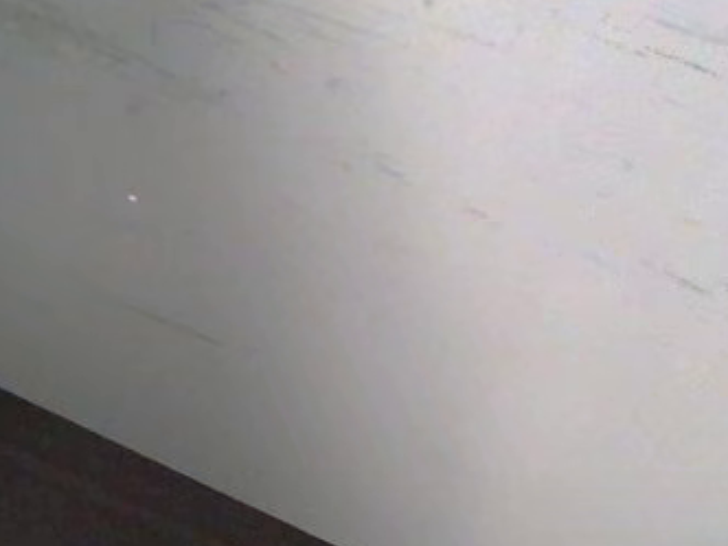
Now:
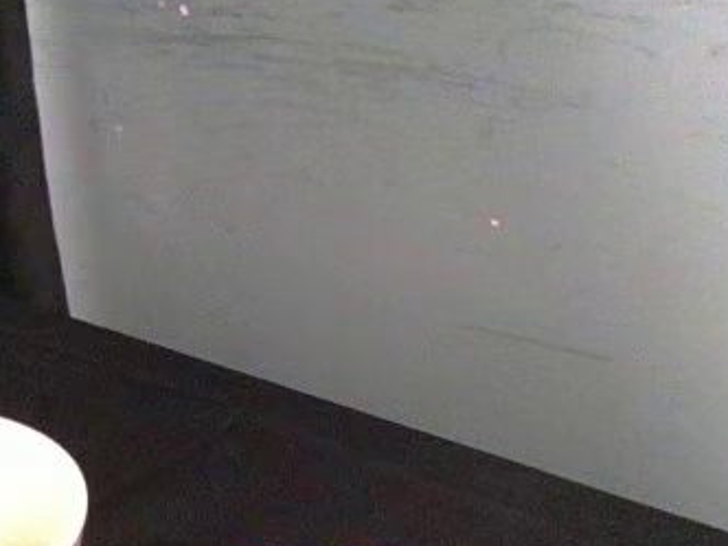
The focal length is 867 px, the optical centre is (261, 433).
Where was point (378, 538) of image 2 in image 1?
out of view
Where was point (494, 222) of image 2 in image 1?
[131, 198]
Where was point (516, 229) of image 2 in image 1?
[151, 208]
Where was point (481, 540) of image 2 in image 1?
[25, 501]
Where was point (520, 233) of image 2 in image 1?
[154, 213]
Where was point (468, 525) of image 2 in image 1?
[16, 485]
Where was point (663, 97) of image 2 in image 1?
[287, 113]
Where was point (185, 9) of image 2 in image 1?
out of view
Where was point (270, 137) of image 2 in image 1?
out of view
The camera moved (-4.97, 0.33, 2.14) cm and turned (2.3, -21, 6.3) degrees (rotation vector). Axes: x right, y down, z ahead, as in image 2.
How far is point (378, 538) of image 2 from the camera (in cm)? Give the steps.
Match in image 1: out of view, so can't triangulate
Estimated depth ≈ 36.4 cm
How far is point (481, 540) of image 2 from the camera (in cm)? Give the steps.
Match in image 1: (25, 501)
Lens distortion: small
Corrected for the turn = (25, 501) rotated by (-2.3, 21, -6.3) degrees = (358, 542)
Parallax in x = 358 − 481 = -123 px
Pixels from centre = 358 − 261 = 97 px
Depth = (focal length × move right − pixels from centre × move ahead) ÷ parallax = (867 × (-4.97) − 97 × 2.14) ÷ (-123) = (-4308.99 − 207.58) ÷ (-123) = -4516.57 ÷ (-123) = 36.7 cm
